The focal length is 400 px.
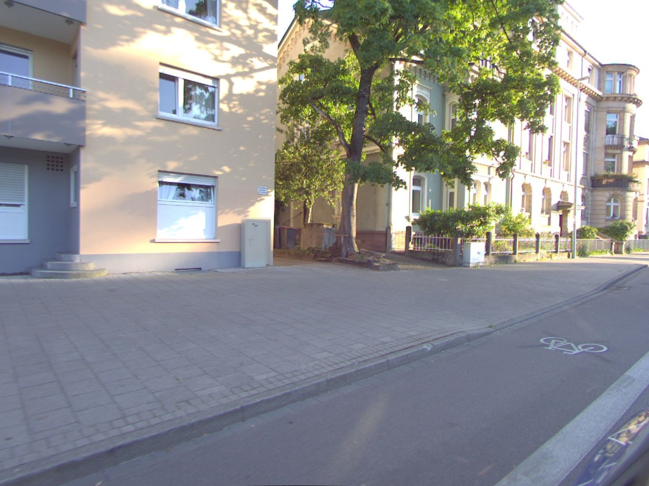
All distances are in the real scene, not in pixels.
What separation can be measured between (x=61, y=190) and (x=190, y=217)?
3.32m

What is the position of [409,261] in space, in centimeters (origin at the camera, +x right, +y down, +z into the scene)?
(329, 71, 1605)

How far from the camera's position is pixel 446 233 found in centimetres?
1832

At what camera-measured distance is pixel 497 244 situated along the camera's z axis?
2238cm

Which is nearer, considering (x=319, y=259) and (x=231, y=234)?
(x=231, y=234)

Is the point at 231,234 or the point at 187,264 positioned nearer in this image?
the point at 187,264

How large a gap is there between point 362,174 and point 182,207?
18.9 ft

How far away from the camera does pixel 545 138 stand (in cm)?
3065

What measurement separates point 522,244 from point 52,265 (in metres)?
19.4

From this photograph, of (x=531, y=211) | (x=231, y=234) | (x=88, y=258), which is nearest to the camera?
(x=88, y=258)

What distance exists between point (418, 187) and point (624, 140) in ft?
95.6

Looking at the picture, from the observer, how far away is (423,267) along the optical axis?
48.3 feet

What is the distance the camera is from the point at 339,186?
17.4 metres

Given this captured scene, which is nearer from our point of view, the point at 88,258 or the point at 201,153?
the point at 88,258

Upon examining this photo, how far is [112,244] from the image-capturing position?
974cm

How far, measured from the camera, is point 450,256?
54.3 feet

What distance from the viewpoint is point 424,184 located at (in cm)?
2105

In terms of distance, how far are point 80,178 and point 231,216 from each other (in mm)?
4155

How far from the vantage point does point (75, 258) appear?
9191 mm

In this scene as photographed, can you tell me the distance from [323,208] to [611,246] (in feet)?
70.5

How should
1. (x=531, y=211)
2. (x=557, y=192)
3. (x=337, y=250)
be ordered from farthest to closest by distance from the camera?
(x=557, y=192) > (x=531, y=211) > (x=337, y=250)

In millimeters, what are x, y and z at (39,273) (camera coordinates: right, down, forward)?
(-6380, 670, 8606)

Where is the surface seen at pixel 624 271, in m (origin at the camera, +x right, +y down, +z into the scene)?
(11.75, 1.09, 16.69)
